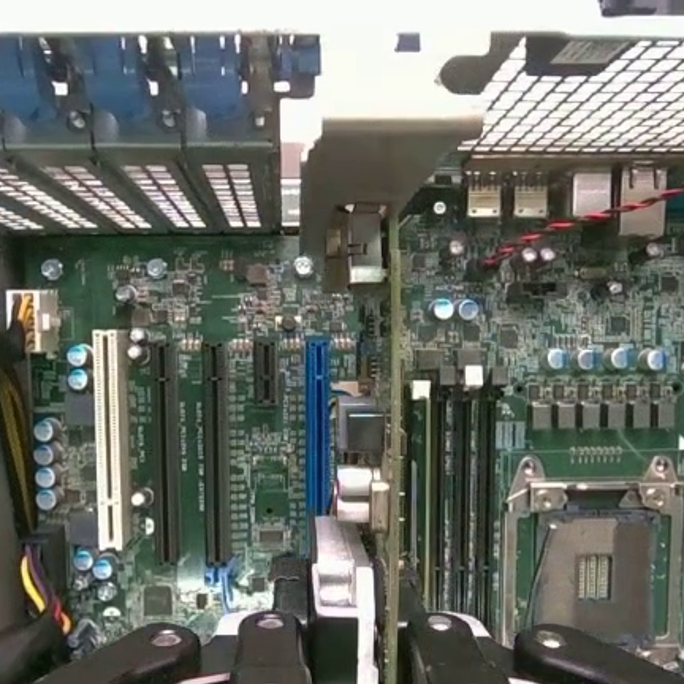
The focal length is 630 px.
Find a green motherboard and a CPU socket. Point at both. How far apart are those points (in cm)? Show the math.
Green motherboard: pixel (243, 317), depth: about 25.1 cm
CPU socket: pixel (600, 556), depth: about 26.0 cm
Offset across the image: about 17.9 cm
Depth offset = 26.0 - 25.1 = 0.9 cm
Straight-line distance = sqrt(offset across the image^2 + depth offset^2) = sqrt(17.9^2 + 0.9^2) = 17.9 cm
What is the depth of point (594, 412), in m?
0.249
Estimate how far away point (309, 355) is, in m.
0.244
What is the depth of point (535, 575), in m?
0.258
